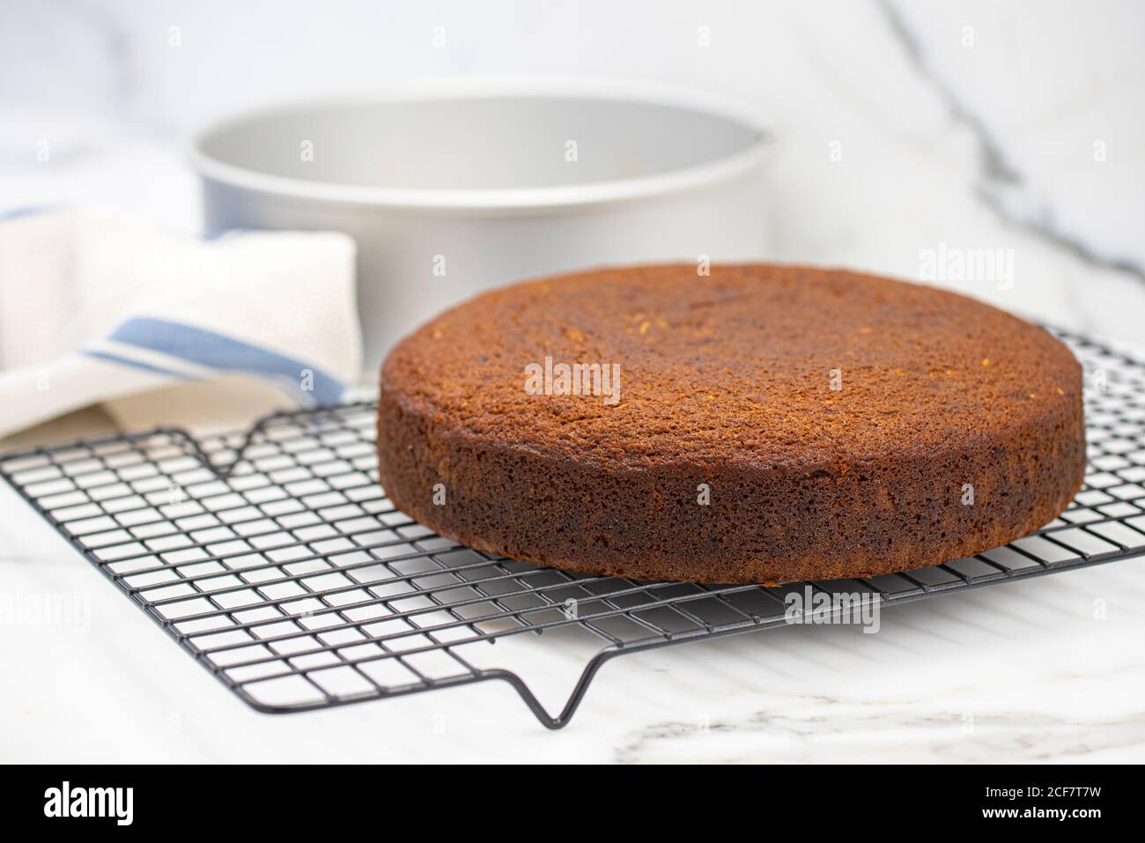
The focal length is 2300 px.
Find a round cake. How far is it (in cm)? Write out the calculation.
Pixel: (727, 425)
Opposite edges: (378, 425), (1082, 425)
Size in the image = 1082 - 378 = 704 px
True size ~ 21.7 cm
Depth = focal length * true size / size in the image = 2300 * 21.7 / 704 = 70.9 cm
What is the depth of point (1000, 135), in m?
1.019
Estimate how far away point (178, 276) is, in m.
0.885
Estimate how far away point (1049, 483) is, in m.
0.716
